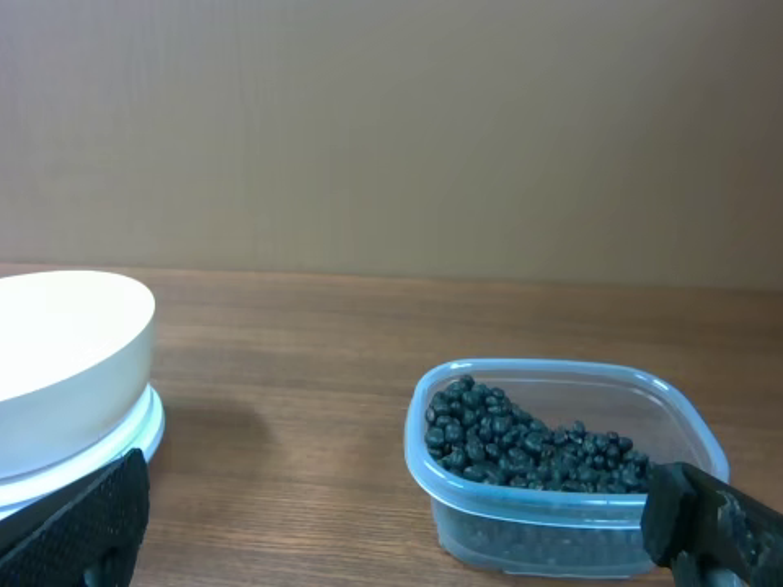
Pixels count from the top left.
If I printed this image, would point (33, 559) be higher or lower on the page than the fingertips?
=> lower
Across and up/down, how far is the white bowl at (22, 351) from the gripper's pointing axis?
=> left 277 mm, down 124 mm
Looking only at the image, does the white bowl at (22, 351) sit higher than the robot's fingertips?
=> yes
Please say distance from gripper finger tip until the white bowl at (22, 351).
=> 394 mm
